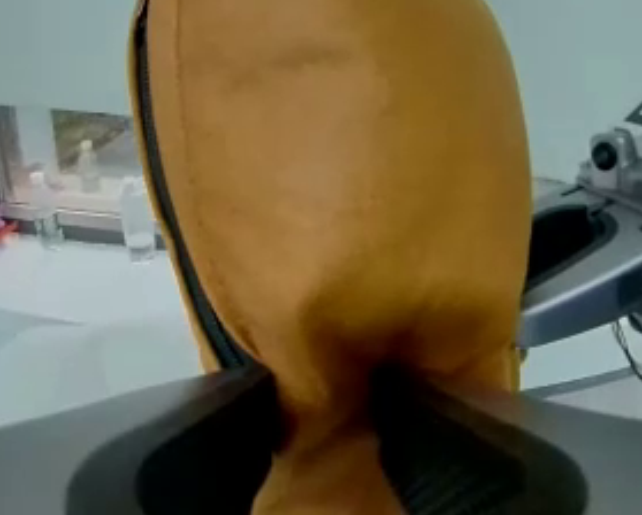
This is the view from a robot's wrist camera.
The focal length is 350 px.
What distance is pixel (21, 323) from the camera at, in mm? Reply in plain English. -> Pixel (21, 323) lies at roughly 705 millimeters from the camera.
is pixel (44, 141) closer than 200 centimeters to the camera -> Yes
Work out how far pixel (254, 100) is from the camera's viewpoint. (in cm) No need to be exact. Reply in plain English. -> The estimated depth of pixel (254, 100) from the camera is 9 centimeters.
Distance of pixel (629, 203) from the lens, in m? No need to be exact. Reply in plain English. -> Pixel (629, 203) sits 0.15 meters from the camera.
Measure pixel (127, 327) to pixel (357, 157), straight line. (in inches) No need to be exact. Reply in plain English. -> The straight-line distance between pixel (127, 327) and pixel (357, 157) is 26 inches.
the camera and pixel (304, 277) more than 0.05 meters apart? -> Yes
